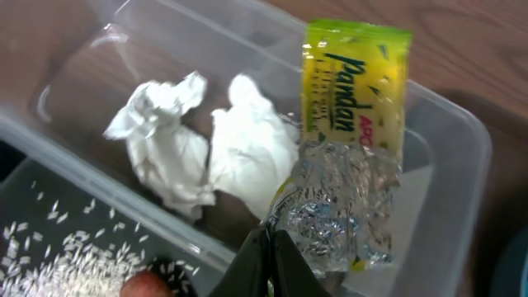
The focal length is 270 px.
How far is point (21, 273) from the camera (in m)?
0.183
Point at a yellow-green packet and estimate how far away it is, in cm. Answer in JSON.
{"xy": [355, 52], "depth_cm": 13.9}
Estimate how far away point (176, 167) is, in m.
0.191
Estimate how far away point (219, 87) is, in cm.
24.1
